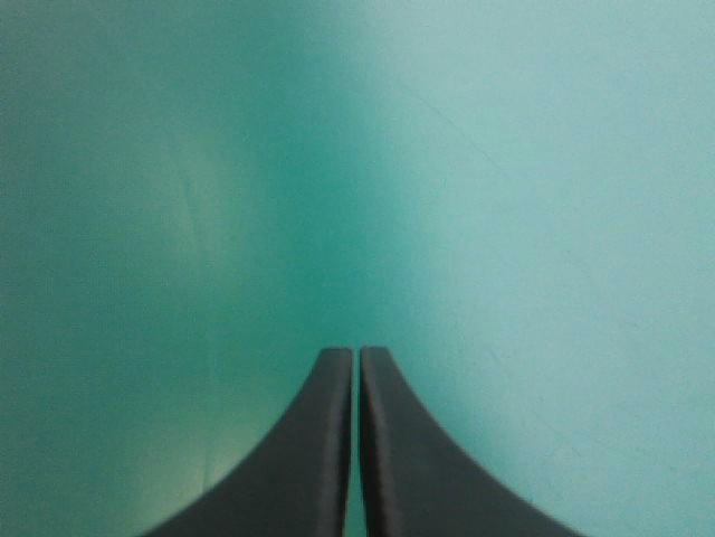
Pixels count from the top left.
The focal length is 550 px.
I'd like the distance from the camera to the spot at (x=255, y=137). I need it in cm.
The camera is 46.3 centimeters from the spot at (x=255, y=137).
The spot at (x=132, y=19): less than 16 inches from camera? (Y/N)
N
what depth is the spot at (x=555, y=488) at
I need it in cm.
It's roughly 34.3 centimeters from the lens.
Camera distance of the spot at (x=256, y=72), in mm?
Depth: 483 millimeters.
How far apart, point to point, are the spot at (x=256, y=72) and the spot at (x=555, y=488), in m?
Straight line: 0.391 meters.
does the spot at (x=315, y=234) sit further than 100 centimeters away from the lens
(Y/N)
N
